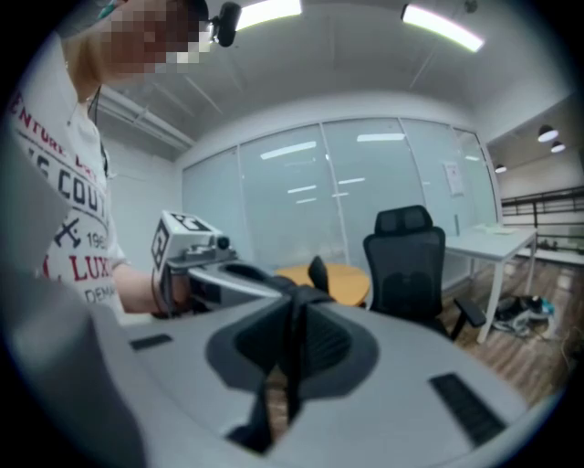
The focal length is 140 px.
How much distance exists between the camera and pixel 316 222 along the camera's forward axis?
1435mm

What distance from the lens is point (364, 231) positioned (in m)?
1.37

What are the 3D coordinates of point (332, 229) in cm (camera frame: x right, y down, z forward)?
(40.2, -1.9, 141.3)

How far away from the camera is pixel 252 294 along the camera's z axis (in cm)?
10.5

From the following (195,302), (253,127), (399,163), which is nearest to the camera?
(195,302)

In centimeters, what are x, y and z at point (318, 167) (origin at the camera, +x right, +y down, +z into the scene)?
(26.0, -70.1, 142.0)

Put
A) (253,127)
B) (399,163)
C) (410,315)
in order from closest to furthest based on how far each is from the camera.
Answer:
(410,315), (399,163), (253,127)

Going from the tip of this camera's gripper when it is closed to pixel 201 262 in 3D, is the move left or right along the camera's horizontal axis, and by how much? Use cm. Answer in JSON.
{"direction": "left", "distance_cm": 9.6}

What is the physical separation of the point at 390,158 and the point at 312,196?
3.383ft

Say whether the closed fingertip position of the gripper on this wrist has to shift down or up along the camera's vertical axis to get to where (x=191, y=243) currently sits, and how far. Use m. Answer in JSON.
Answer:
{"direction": "up", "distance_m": 0.039}

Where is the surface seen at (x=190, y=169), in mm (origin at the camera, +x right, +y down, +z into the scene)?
(-1584, -946, 1704)

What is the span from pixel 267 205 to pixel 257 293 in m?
1.47

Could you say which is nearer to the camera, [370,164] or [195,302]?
[195,302]

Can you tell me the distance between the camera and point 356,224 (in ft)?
4.52

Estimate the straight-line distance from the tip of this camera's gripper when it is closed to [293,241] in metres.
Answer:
1.37

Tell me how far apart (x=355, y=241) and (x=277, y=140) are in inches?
58.29

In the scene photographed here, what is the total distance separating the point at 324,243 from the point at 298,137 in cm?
126.6

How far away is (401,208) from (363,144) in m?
1.04

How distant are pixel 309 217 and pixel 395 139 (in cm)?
145.2

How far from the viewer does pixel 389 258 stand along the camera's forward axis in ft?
2.52

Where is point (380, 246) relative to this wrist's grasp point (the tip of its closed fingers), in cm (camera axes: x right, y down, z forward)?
(56.2, 4.2, 70.0)

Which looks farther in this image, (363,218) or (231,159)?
(231,159)

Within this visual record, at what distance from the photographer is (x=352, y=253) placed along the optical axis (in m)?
1.39

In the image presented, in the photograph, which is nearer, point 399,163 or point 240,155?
point 399,163

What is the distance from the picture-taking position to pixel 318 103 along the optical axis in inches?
55.16

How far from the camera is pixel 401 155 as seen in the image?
49.56 inches

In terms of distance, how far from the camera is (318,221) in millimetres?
1431
